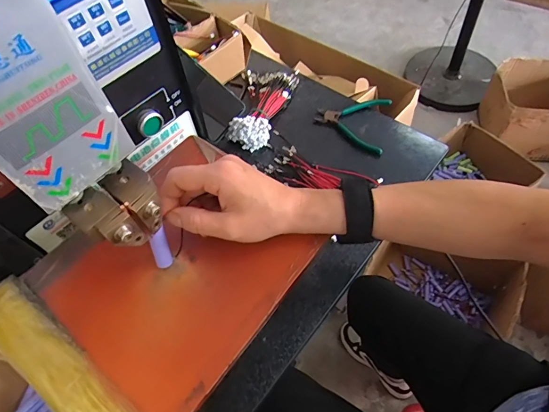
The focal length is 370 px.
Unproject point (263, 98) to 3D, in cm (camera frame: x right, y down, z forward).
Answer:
(-1.7, -17.1, 59.6)

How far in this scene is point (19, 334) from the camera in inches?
12.29

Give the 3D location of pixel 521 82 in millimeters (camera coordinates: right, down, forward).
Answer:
(1010, -503, 1442)

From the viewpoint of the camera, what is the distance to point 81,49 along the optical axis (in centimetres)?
32.9

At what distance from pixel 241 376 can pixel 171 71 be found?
339mm

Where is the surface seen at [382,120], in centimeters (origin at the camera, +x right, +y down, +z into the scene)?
(17.7, -13.8, 59.1)

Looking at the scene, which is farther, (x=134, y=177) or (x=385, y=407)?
(x=385, y=407)

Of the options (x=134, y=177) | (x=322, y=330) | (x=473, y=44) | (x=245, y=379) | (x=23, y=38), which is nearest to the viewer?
(x=23, y=38)

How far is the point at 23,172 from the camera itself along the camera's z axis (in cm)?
21.3

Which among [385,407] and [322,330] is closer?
[385,407]

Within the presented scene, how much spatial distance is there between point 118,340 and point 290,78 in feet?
1.651

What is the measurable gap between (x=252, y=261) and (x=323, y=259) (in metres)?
0.153

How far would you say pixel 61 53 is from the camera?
196 millimetres

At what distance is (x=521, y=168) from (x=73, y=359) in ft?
4.558

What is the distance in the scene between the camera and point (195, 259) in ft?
1.130

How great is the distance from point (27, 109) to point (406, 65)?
2027mm

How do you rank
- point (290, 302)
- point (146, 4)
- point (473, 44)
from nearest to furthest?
point (146, 4) → point (290, 302) → point (473, 44)

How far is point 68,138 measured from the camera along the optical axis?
0.729 feet

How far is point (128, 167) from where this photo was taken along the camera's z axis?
0.281 m

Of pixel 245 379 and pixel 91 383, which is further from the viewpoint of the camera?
pixel 245 379

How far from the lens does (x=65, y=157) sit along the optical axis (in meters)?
0.227

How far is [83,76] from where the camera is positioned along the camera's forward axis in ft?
0.693

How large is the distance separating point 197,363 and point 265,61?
22.27 inches
